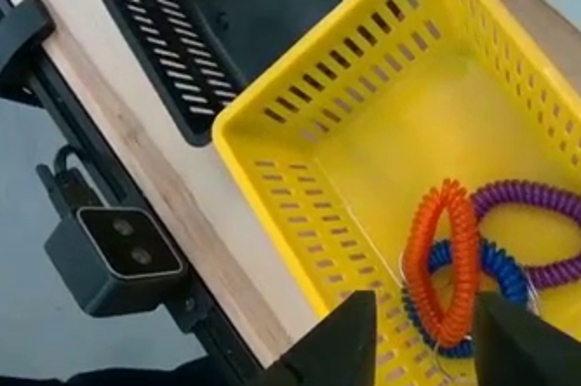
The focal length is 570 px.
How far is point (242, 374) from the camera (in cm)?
27.9
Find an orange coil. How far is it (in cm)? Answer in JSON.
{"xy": [446, 324], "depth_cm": 22.0}
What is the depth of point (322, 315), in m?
0.203
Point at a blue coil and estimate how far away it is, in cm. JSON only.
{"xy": [503, 272], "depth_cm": 21.5}
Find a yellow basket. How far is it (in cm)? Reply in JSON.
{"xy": [414, 94], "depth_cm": 25.2}
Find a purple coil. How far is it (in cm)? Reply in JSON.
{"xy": [527, 193], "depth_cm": 22.6}
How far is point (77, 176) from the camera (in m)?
0.291
